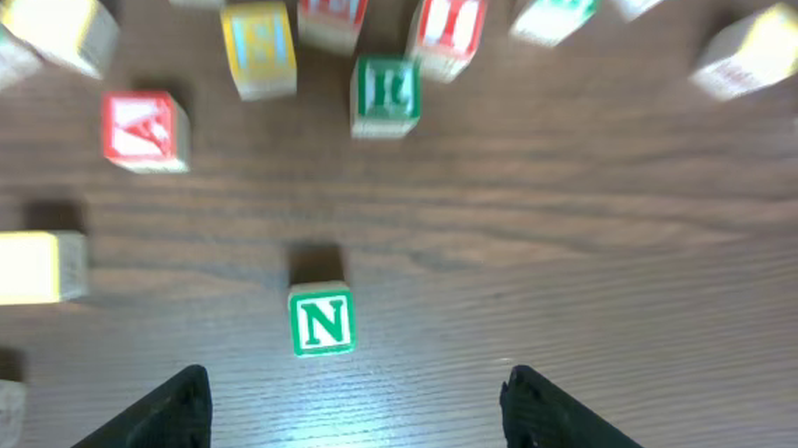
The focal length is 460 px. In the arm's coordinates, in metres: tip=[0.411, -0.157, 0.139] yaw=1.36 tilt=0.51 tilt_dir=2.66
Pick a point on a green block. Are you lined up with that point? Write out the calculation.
Green block: pixel (319, 301)
Going straight down, the gripper lands at: (313, 312)
Offset right in the picture ≈ 0.003 m
Offset up in the picture ≈ 0.005 m
Picture right, in the arm's axes = (cos(yaw), sin(yaw)) = (cos(1.36), sin(1.36)) = (0.209, 0.978)
Picture up, in the arm's axes = (-sin(yaw), cos(yaw)) = (-0.978, 0.209)
Move = offset right · picture right + offset up · picture up = 0.003 · (0.209, 0.978) + 0.005 · (-0.978, 0.209) = (-0.004, 0.004) m
Goal = tip + move = (0.411, -0.157) + (-0.004, 0.004) = (0.407, -0.153) m
Length of the move = √((-0.004)² + 0.004²) = 0.006 m
Lined up (within 0.02 m)? 0.006 < 0.02, so yes
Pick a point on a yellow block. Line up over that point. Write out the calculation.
Yellow block: pixel (49, 6)
Going straight down, the gripper lands at: (313, 312)
Offset right in the picture ≈ -0.117 m
Offset up in the picture ≈ 0.134 m
Picture right, in the arm's axes = (cos(yaw), sin(yaw)) = (cos(1.36), sin(1.36)) = (0.209, 0.978)
Picture up, in the arm's axes = (-sin(yaw), cos(yaw)) = (-0.978, 0.209)
Move = offset right · picture right + offset up · picture up = -0.117 · (0.209, 0.978) + 0.134 · (-0.978, 0.209) = (-0.156, -0.086) m
Goal = tip + move = (0.411, -0.157) + (-0.156, -0.086) = (0.255, -0.243) m
Length of the move = √((-0.156)² + (-0.086)²) = 0.178 m
Lined up before moving (within 0.02 m)? 0.178 ≥ 0.02, so no
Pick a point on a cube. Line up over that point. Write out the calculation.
Cube: pixel (31, 263)
Going straight down, the gripper lands at: (313, 312)
Offset right in the picture ≈ -0.122 m
Offset up in the picture ≈ 0.021 m
Picture right, in the arm's axes = (cos(yaw), sin(yaw)) = (cos(1.36), sin(1.36)) = (0.209, 0.978)
Picture up, in the arm's axes = (-sin(yaw), cos(yaw)) = (-0.978, 0.209)
Move = offset right · picture right + offset up · picture up = -0.122 · (0.209, 0.978) + 0.021 · (-0.978, 0.209) = (-0.046, -0.115) m
Goal = tip + move = (0.411, -0.157) + (-0.046, -0.115) = (0.365, -0.272) m
Length of the move = √((-0.046)² + (-0.115)²) = 0.124 m
Lined up before moving (within 0.02 m)? 0.124 ≥ 0.02, so no
